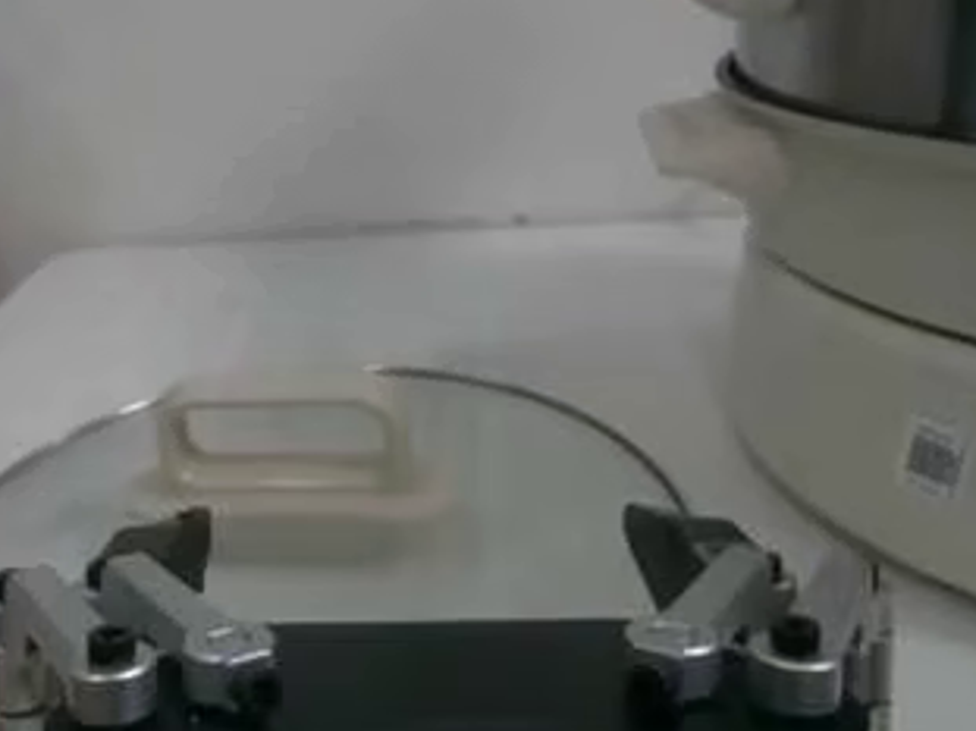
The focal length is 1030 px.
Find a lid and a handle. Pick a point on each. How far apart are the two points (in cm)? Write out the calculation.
Lid: at (478, 534), depth ≈ 38.0 cm
Handle: at (710, 145), depth ≈ 36.1 cm
Difference across the image ≈ 16.2 cm
Depth difference = 38.0 - 36.1 = 1.9 cm
Total distance = √(difference across the image² + depth difference²) = √(16.2² + 1.9²) = 16.3 cm
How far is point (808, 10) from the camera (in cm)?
31.9
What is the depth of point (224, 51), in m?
0.698
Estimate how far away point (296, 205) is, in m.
0.730
